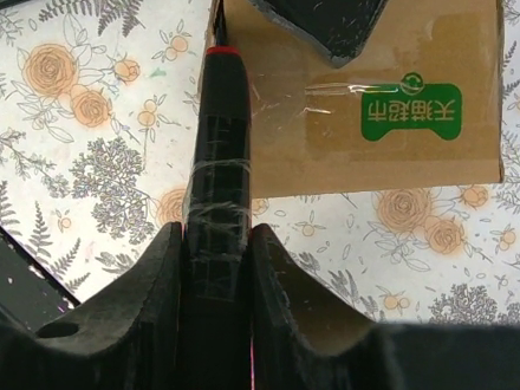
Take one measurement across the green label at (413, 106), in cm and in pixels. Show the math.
Physical size ≈ 4.2 cm
Edge pixels: (362, 106), (462, 106)
Size in pixels = 462 - 362 = 100 px
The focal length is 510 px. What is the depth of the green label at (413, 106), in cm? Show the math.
Distance = focal length × physical size / size in pixels = 510 × 4.2 / 100 = 21.4 cm
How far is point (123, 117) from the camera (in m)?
0.389
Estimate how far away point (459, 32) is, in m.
0.209
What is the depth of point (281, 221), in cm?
39.9
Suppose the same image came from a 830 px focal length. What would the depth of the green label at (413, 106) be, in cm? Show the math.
Distance = focal length × physical size / size in pixels = 830 × 4.2 / 100 = 34.9 cm
